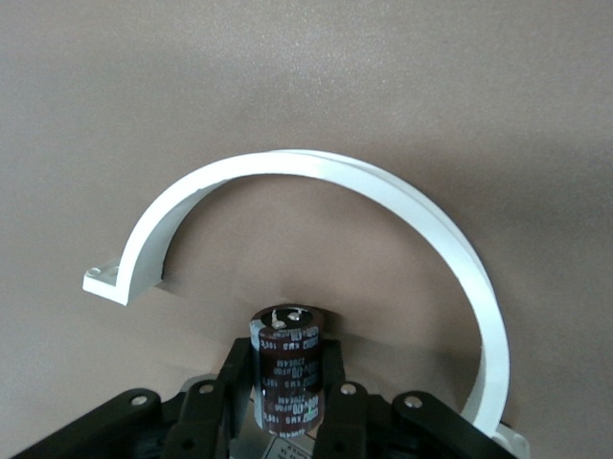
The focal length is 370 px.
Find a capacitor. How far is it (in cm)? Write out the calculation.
Position in the image: (287, 368)
Edge pixels: (286, 304), (288, 438)
Apparent span = √((288 - 286)² + (438 - 304)²) = 134 px
Physical span ≈ 5.4 cm
Distance from the camera = focal length · physical span / apparent span = 370 · 5.4 / 134 = 14.9 cm
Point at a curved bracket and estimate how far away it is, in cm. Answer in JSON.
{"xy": [318, 168], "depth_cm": 12.1}
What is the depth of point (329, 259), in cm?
15.5
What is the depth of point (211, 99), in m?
0.151
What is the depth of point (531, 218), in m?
0.128
